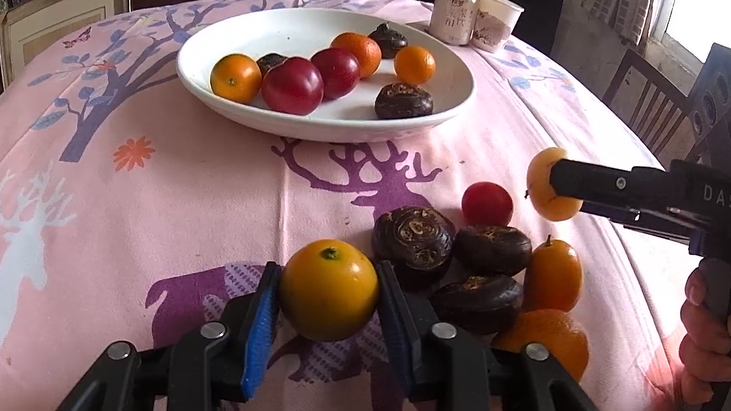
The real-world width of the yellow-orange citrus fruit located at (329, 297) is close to 3.4 cm.
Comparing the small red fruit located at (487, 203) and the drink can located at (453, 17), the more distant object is the drink can.
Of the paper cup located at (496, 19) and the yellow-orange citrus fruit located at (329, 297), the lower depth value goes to the yellow-orange citrus fruit.
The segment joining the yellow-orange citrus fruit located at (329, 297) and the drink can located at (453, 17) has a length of 42.8 cm.
